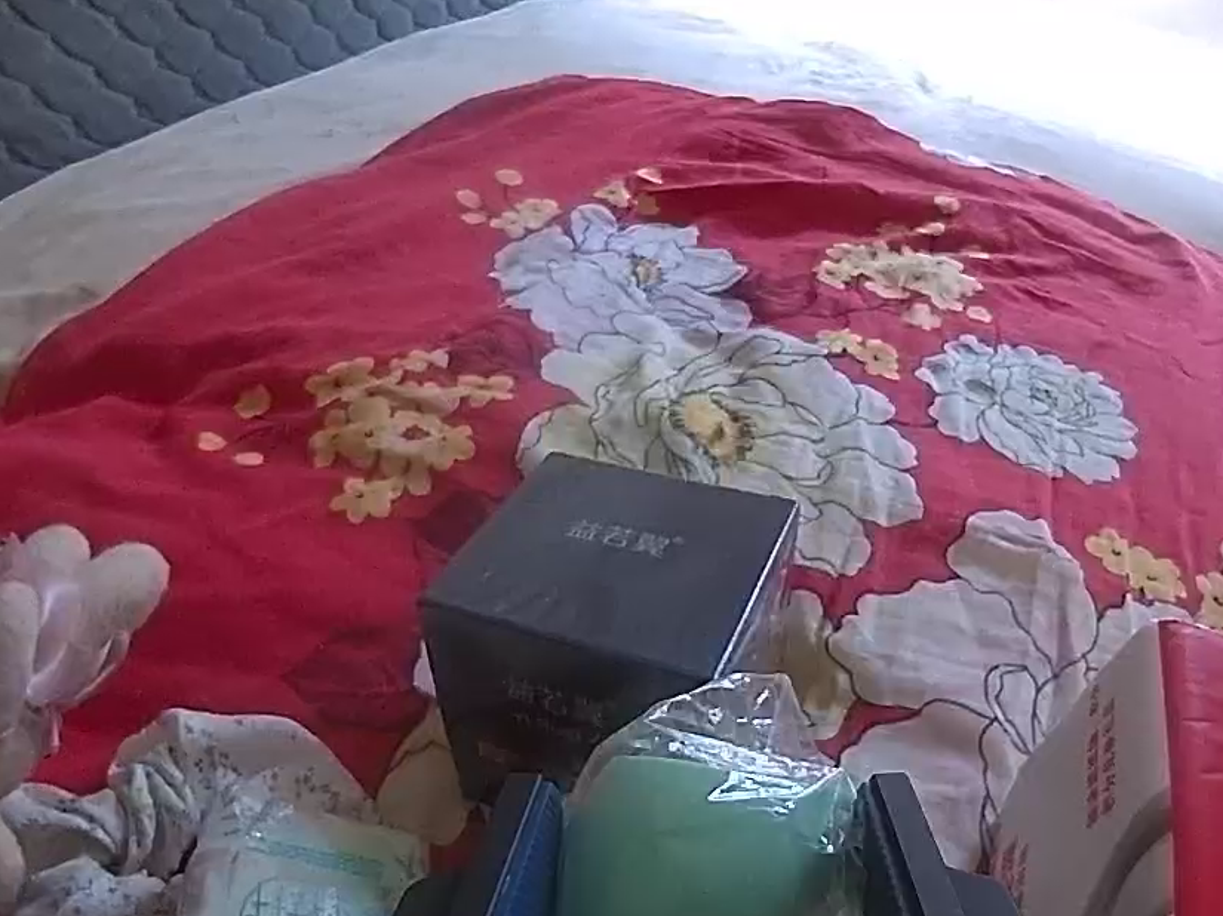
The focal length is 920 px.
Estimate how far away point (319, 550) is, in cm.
29.0
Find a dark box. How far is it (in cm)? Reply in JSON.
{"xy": [612, 587], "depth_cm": 21.0}
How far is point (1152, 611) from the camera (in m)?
0.30
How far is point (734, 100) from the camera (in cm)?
61.8
